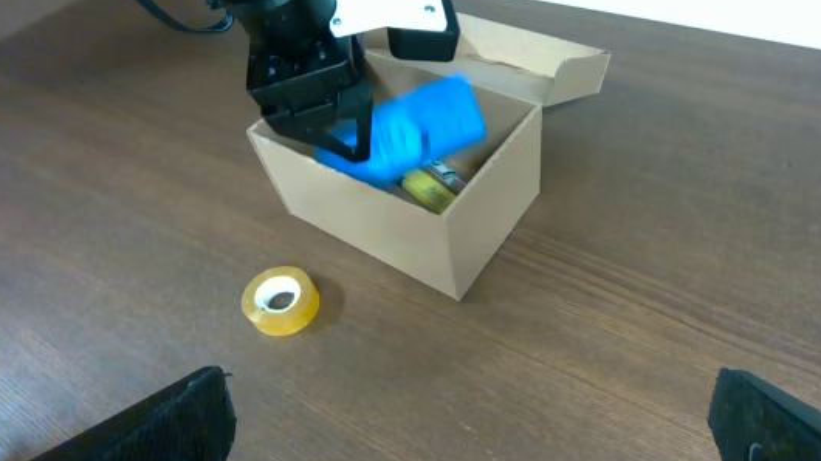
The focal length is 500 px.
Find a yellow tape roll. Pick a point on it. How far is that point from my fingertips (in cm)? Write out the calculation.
Where the fingertips would meet: pixel (474, 392), depth ~ 9.5 cm
Yellow tape roll: pixel (279, 317), depth ~ 38.1 cm
Ahead = object depth - fingertip depth = 38.1 - 9.5 = 28.6 cm
Right of the fingertips ~ -14.9 cm
Down from the fingertips ~ 4.8 cm
Total distance = sqrt(ahead**2 + right**2 + down**2) = sqrt(28.6**2 + (-14.9)**2 + 4.8**2) = 32.6 cm
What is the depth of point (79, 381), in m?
0.377
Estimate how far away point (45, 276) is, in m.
0.447
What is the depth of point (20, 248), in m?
0.472
